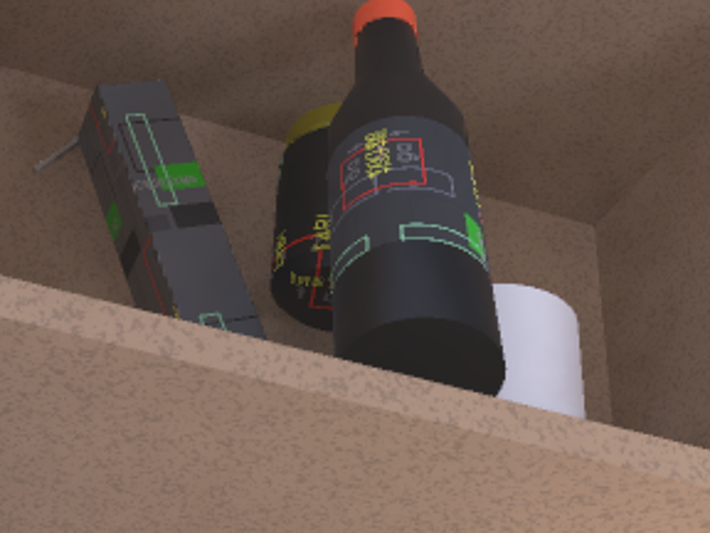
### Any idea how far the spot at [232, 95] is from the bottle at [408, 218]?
Around 23.8 cm, point to point.

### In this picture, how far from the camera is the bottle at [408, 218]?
Its depth is about 48.7 cm.

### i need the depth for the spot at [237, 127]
71.7 cm or so.

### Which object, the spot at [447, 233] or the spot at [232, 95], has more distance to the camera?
It would be the spot at [232, 95].

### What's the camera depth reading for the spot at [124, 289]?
63.3 cm.

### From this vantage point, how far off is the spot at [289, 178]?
That's 65.3 cm.

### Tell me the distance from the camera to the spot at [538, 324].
About 60.0 cm from the camera.

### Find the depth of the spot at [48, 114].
That's 67.2 cm.

